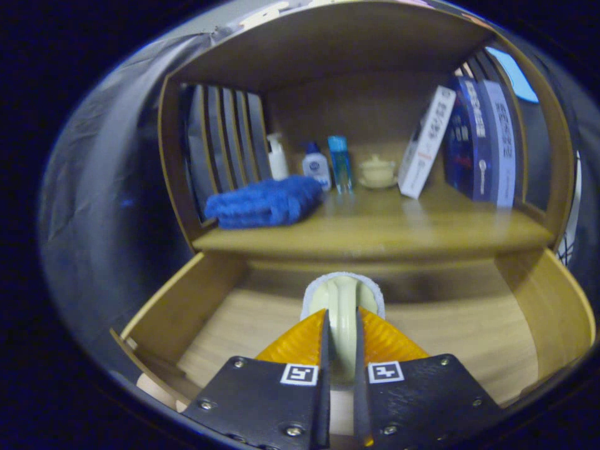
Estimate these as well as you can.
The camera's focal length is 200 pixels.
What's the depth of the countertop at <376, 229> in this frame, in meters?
0.235
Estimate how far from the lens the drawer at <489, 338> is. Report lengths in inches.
4.8
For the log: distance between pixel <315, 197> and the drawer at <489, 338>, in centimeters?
37.1
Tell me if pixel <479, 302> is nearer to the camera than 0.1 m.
No
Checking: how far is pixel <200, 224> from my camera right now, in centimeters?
34.8
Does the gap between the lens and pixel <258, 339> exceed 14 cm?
Yes
